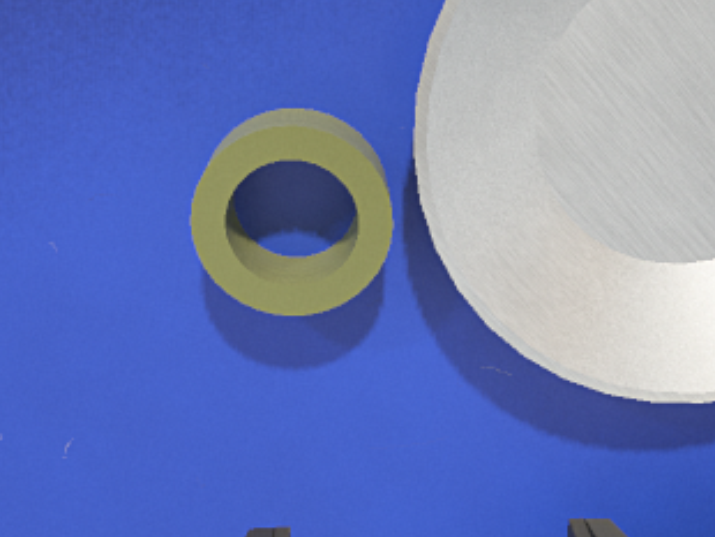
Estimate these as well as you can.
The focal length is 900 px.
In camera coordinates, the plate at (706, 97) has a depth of 0.221 metres.
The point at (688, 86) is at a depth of 0.220 metres.
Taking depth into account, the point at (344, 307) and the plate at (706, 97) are 0.107 metres apart.
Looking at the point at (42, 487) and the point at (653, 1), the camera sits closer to the point at (653, 1).
